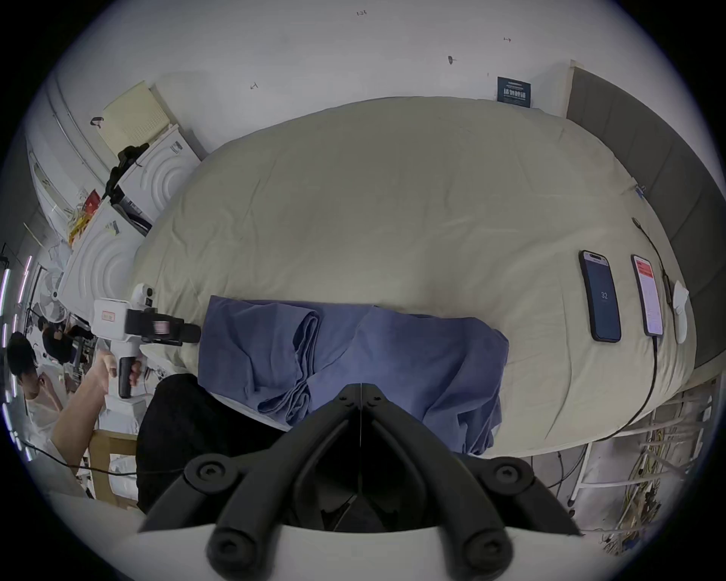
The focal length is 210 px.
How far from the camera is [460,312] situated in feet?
0.804

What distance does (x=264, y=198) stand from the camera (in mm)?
448

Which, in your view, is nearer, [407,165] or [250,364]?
[250,364]

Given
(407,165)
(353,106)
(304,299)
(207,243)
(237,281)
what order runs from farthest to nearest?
(353,106) > (207,243) > (407,165) > (237,281) > (304,299)

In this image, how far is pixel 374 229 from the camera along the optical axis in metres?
0.329

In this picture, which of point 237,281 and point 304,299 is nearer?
point 304,299

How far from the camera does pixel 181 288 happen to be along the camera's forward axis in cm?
39.5

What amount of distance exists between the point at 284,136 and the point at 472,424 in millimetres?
975

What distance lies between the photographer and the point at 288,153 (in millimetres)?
549

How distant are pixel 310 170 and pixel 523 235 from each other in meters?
0.469

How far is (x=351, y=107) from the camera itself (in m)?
0.699

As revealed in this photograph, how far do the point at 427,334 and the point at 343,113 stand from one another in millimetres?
894

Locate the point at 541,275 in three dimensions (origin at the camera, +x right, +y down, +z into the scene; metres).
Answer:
(0.251, -0.022, 0.235)

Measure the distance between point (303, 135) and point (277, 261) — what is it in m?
0.564

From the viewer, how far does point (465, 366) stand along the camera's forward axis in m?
0.167

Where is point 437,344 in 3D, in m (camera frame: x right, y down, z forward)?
(0.071, 0.050, 0.193)

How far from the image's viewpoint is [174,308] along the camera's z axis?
1.226 ft

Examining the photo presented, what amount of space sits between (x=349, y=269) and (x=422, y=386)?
0.188 meters

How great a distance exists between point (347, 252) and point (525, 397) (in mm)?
310

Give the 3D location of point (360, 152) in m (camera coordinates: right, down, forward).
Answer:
(-0.007, -0.337, 0.452)

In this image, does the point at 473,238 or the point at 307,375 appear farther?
the point at 473,238

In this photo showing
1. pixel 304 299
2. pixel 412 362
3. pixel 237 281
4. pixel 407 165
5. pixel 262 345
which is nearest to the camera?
pixel 412 362

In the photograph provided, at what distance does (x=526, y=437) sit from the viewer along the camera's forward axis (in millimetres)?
161
